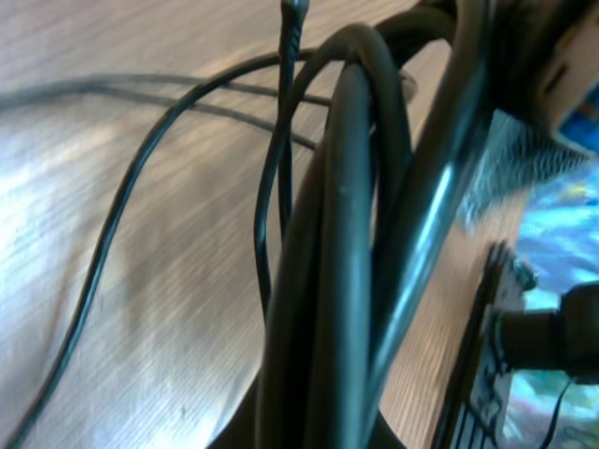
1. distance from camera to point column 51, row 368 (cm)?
Point column 51, row 368 sits about 19.1 cm away.
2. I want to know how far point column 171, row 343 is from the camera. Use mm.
230 mm.
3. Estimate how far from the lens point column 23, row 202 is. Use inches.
Point column 23, row 202 sits about 7.8 in away.
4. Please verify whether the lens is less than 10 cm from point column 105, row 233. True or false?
false
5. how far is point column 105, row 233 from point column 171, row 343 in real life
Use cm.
Straight line: 7.0 cm.
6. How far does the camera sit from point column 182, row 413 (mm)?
Around 225 mm.
